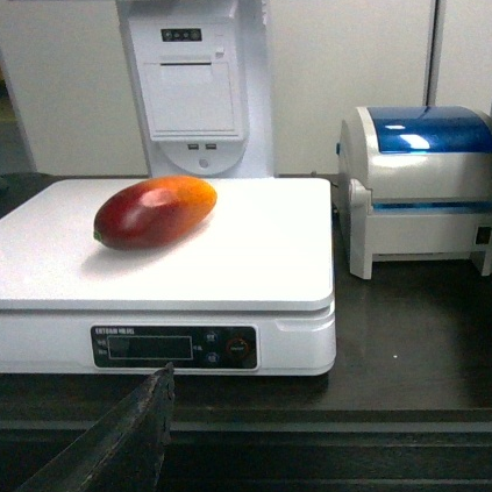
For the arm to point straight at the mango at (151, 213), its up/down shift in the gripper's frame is 0.085m down.
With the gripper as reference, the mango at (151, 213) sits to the left.
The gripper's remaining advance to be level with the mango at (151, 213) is 0.295m.
